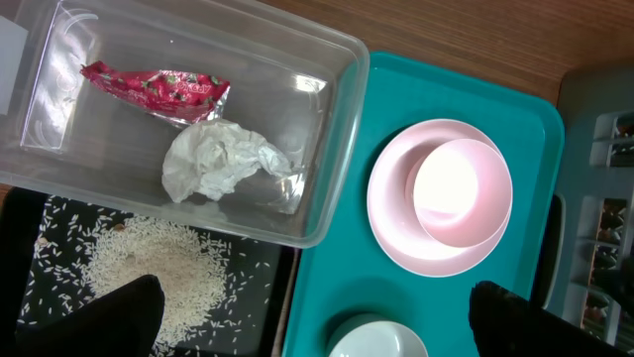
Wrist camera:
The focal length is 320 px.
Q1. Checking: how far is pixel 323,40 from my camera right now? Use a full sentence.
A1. The depth of pixel 323,40 is 11.0 inches.

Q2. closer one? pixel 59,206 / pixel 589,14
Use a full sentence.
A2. For pixel 59,206 versus pixel 589,14, closer to the camera is pixel 59,206.

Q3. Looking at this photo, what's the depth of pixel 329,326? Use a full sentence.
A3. Seen from the camera, pixel 329,326 lies at a depth of 15.0 inches.

